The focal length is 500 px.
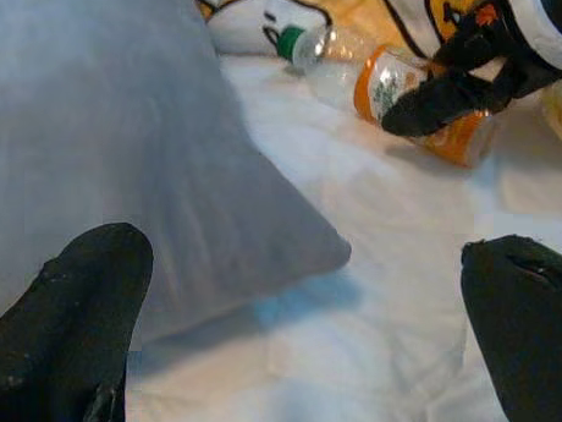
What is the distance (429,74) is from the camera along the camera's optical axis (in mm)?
317

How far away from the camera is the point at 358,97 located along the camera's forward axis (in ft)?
1.190

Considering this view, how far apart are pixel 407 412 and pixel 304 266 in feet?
0.333

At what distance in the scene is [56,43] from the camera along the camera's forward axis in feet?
0.718

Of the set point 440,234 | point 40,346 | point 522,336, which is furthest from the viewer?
point 440,234

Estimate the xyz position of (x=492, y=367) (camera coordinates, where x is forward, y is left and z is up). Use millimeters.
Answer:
(92, -38, -28)

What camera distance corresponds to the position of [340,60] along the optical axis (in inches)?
16.14

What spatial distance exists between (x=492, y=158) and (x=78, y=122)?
26.0cm

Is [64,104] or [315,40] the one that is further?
[315,40]

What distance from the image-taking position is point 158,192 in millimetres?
201

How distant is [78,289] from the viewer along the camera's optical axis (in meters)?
0.071

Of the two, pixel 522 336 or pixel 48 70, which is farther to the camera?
pixel 48 70

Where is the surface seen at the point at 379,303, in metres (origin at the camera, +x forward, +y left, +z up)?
(0.285, -0.055, -0.053)

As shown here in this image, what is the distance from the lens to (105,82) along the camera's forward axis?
0.692ft

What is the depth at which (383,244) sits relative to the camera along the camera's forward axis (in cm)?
30.7

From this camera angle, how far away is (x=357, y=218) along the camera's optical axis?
0.320m

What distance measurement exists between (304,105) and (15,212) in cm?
24.7

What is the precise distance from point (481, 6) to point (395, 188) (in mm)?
117

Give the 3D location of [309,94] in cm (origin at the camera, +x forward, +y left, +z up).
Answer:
(39.3, -2.2, 9.0)

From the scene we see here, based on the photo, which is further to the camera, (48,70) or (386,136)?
(386,136)

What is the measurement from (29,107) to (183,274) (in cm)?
9.2

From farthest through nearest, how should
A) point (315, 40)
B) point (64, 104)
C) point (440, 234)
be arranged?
1. point (315, 40)
2. point (440, 234)
3. point (64, 104)

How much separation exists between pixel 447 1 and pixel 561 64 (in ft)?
0.473
